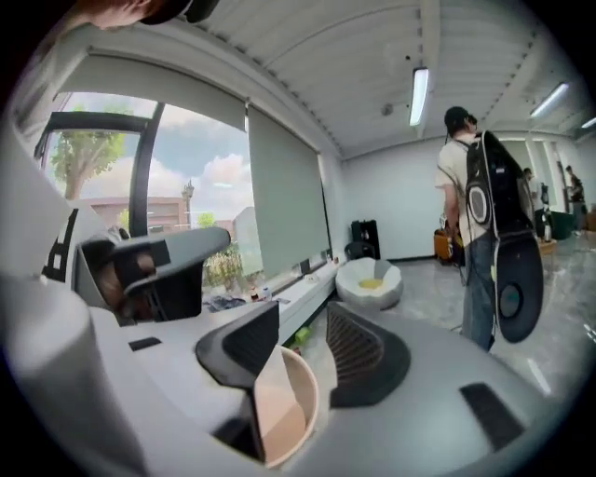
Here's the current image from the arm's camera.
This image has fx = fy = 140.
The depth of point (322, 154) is 2582mm.
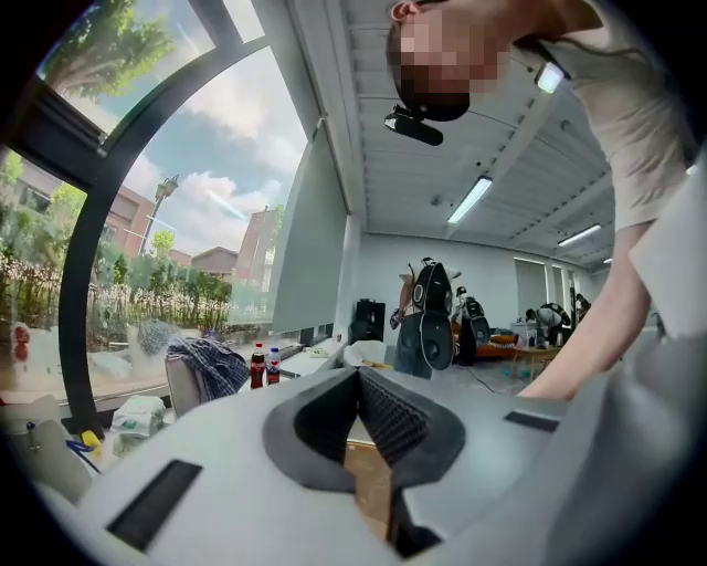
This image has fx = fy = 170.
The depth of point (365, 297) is 3613mm.
